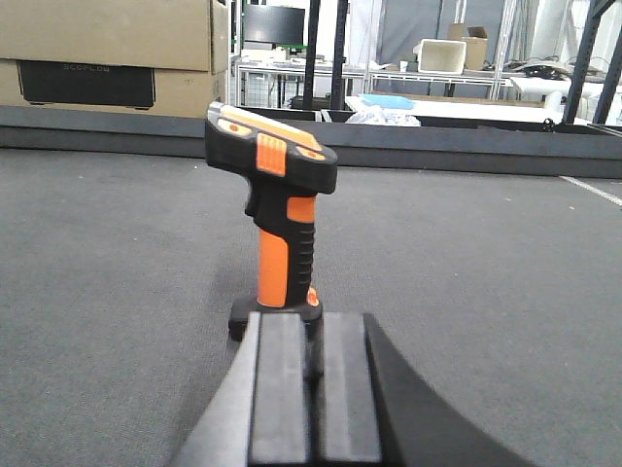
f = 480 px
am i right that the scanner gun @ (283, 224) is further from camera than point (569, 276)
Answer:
nope
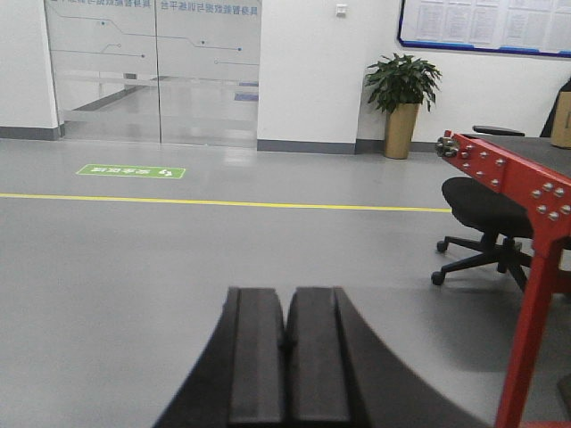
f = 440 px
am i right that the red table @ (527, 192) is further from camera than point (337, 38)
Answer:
nope
